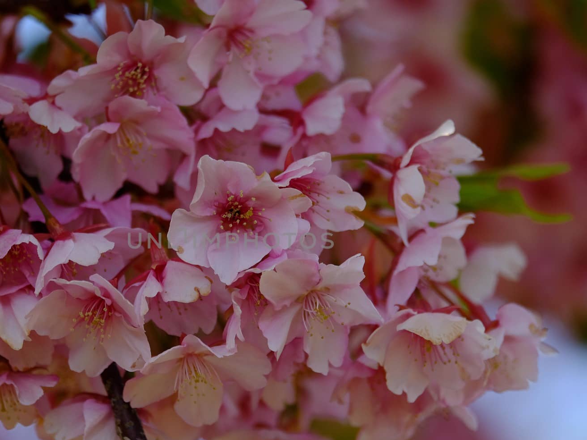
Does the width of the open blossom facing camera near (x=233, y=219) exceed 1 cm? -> yes
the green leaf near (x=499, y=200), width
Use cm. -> The green leaf near (x=499, y=200): about 0.9 cm.
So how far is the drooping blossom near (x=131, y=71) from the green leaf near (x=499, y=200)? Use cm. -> It's about 10.5 cm.
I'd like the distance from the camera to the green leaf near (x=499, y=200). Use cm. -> 29.8 cm or so.
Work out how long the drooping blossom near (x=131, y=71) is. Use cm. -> I make the drooping blossom near (x=131, y=71) about 3.3 cm.
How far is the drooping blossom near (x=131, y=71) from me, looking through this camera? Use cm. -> 26.2 cm from the camera.
